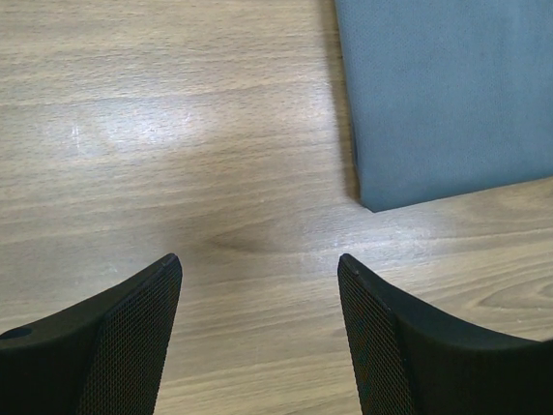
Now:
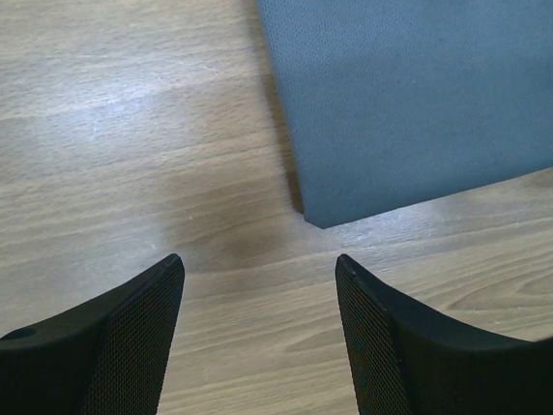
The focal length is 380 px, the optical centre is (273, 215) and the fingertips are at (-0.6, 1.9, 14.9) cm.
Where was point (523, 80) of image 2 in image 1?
[547, 97]
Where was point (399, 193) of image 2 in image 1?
[442, 184]
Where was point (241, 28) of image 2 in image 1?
[322, 40]
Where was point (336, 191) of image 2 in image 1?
[390, 176]
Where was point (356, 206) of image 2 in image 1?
[405, 192]
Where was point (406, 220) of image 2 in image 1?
[446, 218]
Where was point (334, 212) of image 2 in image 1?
[387, 196]
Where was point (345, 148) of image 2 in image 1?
[401, 139]
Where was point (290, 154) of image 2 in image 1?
[353, 147]
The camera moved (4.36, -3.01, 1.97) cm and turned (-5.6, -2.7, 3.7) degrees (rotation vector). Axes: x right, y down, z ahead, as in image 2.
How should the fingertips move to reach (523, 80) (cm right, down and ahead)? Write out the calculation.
Same point in image 1: (547, 97)
Lens distortion: small
Corrected for the turn = (547, 97) rotated by (5.6, 2.7, -3.7) degrees = (577, 30)
Parallax in x = 577 - 523 = 54 px
Pixels from centre = 577 - 273 = 304 px
Depth = (focal length * move right - pixels from centre * move ahead) / parallax = (380 * 4.36 - 304 * 1.97) / 54 = (1656.8 - 598.88) / 54 = 1057.92 / 54 = 19.6 cm
Right of the camera ~ 13.1 cm
Down from the camera ~ -7.1 cm
From the fingertips = (right, down, depth) - fingertips = (13.1, -7.1, 19.6) - (-0.6, 1.9, 14.9) = (13.7, -9.0, 4.7) cm
Between the fingers? no
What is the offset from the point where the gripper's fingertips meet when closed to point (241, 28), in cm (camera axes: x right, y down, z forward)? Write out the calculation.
Same point in image 1: (322, 40)
Lens distortion: small
Corrected for the turn = (322, 40) rotated by (5.6, 2.7, -3.7) degrees = (330, -12)
Parallax in x = 330 - 241 = 89 px
Pixels from centre = 330 - 273 = 57 px
Depth = (focal length * move right - pixels from centre * move ahead) / parallax = (380 * 4.36 - 57 * 1.97) / 89 = (1656.8 - 112.29) / 89 = 1544.51 / 89 = 17.4 cm
Right of the camera = (x - centre x) * depth / focal length = (241 - 273) * 17.4 / 380 = -1.5 cm
Down from the camera = (y - centre y) * depth / focal length = (28 - 215) * 17.4 / 380 = -8.6 cm
From the fingertips = (right, down, depth) - fingertips = (-1.5, -8.6, 17.4) - (-0.6, 1.9, 14.9) = (-0.9, -10.5, 2.5) cm
Between the fingers? no
